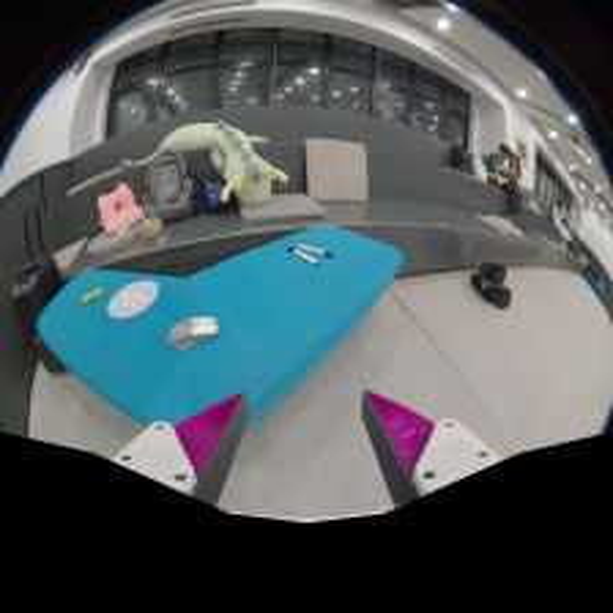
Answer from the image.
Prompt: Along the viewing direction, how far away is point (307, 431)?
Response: 76.1 cm

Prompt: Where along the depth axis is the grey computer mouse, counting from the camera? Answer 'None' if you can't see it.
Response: 48.3 cm

